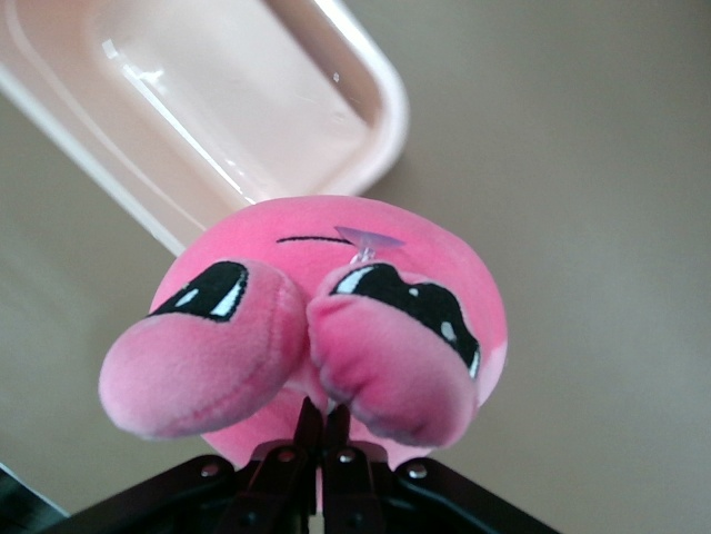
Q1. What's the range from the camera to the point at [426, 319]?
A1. 5.3 in or so.

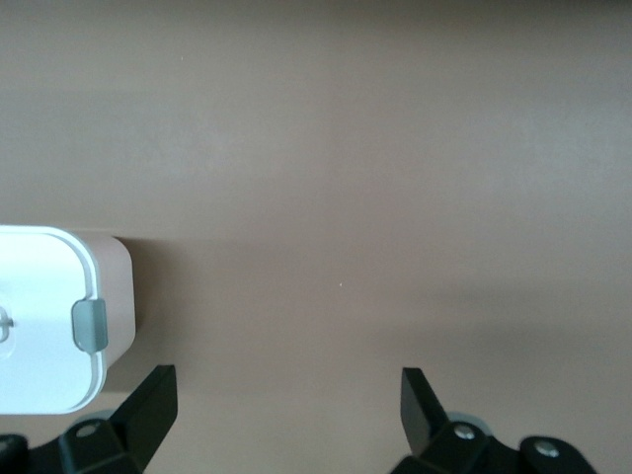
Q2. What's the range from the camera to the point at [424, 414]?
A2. 4.6 in or so.

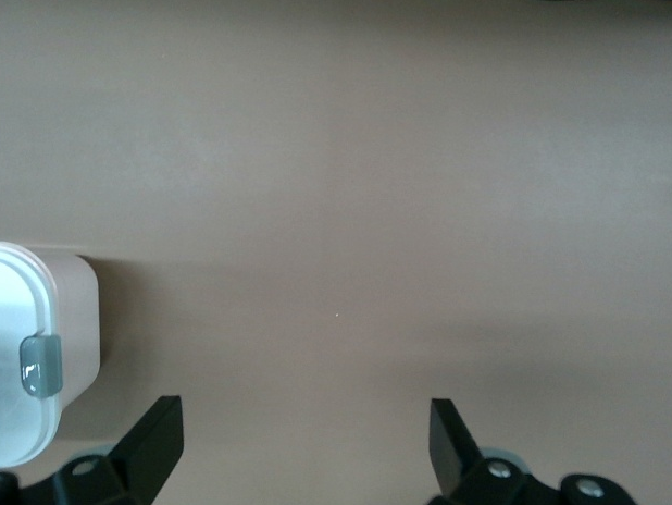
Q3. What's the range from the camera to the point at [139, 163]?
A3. 22.5 in or so.

